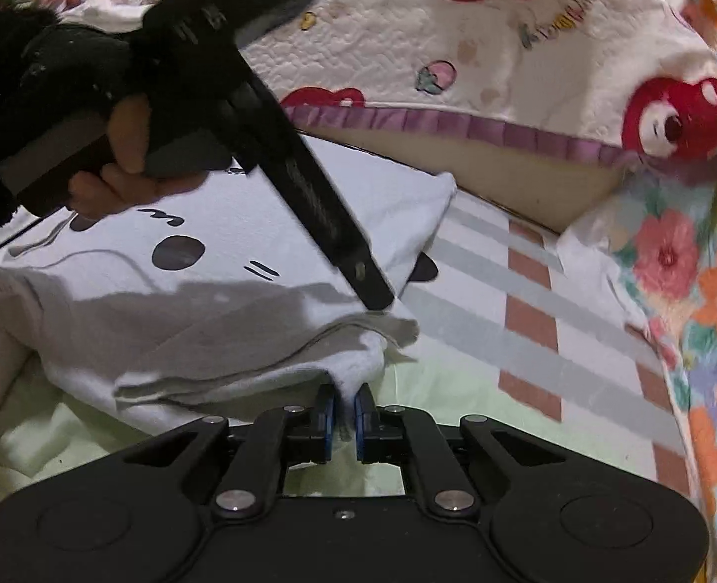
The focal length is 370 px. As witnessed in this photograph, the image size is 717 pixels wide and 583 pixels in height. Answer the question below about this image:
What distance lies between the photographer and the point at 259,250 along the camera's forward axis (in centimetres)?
31.8

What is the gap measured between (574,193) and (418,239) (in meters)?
0.383

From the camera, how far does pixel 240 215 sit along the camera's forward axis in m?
0.368

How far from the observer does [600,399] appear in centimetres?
30.1

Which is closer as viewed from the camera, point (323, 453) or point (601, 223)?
point (323, 453)

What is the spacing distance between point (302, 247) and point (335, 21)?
534 millimetres

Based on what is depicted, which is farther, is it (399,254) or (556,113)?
(556,113)

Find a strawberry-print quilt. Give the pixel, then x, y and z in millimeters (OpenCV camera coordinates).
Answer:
(474, 54), at (205, -417, 526)

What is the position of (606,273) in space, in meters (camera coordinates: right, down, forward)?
(0.424, -0.035, 0.525)

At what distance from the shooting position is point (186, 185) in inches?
5.51

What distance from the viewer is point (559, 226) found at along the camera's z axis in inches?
24.50

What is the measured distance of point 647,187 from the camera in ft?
1.570

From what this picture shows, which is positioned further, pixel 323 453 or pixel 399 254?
pixel 399 254

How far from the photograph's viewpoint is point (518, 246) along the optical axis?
0.519m

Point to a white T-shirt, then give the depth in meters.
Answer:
[230,224], 0.344 meters

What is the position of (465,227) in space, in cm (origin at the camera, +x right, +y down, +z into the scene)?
(15.6, -9.3, 51.5)

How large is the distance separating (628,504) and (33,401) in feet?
0.921

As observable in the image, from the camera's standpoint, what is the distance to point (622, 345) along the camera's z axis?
1.270 feet

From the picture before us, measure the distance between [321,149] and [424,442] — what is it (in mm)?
639
